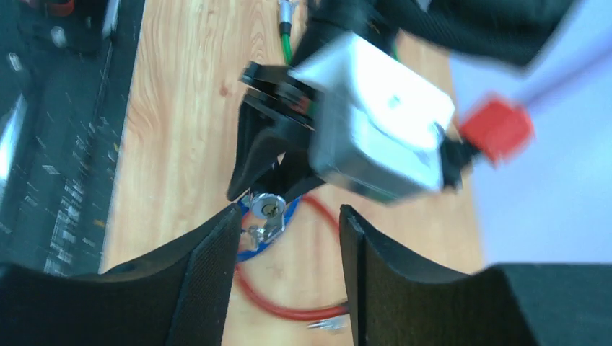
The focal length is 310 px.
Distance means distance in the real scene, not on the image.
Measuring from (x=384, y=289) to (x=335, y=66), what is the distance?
8.4 centimetres

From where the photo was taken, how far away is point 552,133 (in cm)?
60.5

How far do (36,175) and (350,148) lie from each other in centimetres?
35.0

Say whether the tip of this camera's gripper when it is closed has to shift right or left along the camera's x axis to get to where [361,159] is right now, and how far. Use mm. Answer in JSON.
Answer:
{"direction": "right", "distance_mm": 24}

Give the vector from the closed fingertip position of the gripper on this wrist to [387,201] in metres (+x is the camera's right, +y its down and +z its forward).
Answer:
(0.037, -0.008, -0.033)

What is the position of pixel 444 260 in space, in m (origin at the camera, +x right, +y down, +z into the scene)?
(0.276, 0.174, 0.601)

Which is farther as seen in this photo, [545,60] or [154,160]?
[545,60]

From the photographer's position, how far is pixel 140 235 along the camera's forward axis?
34.0 cm

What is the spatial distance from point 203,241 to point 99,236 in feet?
0.98

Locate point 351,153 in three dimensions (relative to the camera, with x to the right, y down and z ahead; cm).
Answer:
(1.5, -0.6, 9.5)

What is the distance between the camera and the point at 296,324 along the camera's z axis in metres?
0.41

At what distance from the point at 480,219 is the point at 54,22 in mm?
811

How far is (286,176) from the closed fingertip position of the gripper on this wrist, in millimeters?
77

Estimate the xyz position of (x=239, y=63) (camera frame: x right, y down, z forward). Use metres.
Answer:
(-0.095, -0.162, 0.468)

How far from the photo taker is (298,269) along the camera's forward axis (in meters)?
0.43

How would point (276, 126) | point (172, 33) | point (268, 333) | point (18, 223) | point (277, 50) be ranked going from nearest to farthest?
point (276, 126) < point (18, 223) < point (268, 333) < point (172, 33) < point (277, 50)

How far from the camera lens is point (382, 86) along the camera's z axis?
104mm

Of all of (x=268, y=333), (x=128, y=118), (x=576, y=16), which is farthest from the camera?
(x=576, y=16)

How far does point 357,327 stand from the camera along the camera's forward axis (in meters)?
0.10

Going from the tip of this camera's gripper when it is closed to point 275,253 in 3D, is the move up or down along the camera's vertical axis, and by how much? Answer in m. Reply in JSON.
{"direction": "down", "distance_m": 0.092}

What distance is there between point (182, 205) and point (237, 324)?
158 millimetres

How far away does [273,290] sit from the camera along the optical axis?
405 millimetres

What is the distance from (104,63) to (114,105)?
0.05 m

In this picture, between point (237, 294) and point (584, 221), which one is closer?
point (237, 294)

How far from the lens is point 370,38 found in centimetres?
16.8

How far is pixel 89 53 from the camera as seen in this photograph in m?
0.36
